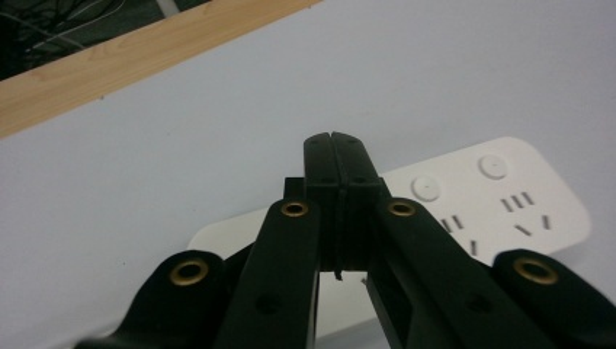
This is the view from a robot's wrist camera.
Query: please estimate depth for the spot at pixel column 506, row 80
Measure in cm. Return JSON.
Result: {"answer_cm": 25.3}
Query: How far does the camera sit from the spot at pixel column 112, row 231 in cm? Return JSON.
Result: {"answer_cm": 19.7}
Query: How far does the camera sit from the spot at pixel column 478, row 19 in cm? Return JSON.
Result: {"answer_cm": 29.4}
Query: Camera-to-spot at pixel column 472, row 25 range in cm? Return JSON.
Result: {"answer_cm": 29.0}
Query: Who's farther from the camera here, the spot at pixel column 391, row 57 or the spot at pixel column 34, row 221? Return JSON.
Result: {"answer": "spot at pixel column 391, row 57"}
